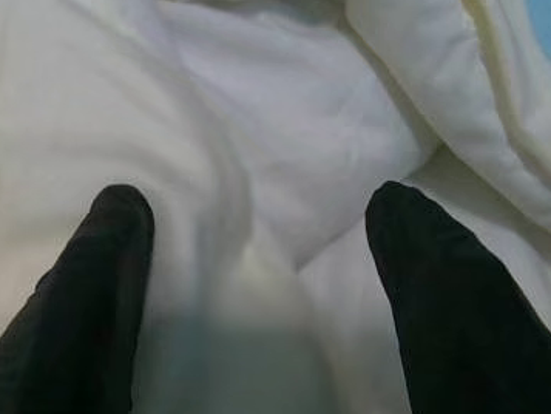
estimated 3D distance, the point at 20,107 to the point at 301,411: 8.5 centimeters
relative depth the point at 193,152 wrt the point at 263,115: -5.0 centimeters
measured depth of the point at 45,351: 6.7 centimeters
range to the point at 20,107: 13.0 centimeters
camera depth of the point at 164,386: 10.6 centimeters
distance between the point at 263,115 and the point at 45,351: 12.1 centimeters
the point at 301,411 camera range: 12.4 centimeters
